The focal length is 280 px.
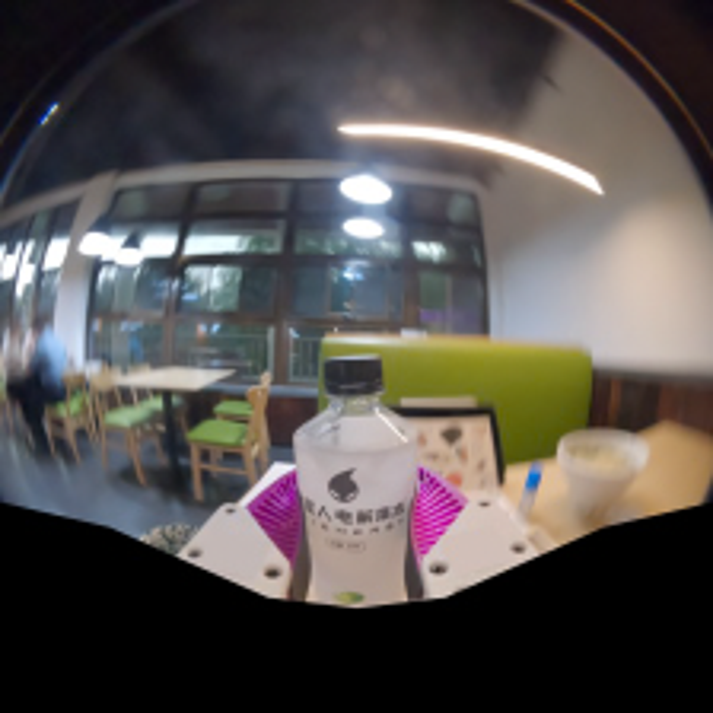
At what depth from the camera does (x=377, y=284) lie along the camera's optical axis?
2.68 meters

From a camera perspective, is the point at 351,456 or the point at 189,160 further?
the point at 189,160

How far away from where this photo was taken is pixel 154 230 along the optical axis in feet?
7.71

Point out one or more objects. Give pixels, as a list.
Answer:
- capped water bottle [354,463]
- white cup [596,479]

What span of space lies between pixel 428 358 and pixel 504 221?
1748 mm

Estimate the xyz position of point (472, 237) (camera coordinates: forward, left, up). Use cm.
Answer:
(268.9, -126.2, 130.0)

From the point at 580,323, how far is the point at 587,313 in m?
0.07

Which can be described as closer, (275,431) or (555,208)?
(555,208)

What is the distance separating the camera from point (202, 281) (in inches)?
100.24

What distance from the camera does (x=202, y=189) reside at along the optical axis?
7.990 feet

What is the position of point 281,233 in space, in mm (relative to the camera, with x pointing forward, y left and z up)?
(2617, 793, 1254)

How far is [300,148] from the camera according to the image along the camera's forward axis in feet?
6.80

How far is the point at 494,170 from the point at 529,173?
2.299 ft

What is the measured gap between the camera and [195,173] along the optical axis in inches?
78.87

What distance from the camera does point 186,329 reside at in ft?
8.34

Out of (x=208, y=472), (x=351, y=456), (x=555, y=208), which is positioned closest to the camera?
(x=351, y=456)

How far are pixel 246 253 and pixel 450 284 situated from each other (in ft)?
6.99

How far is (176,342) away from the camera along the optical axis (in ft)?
8.30
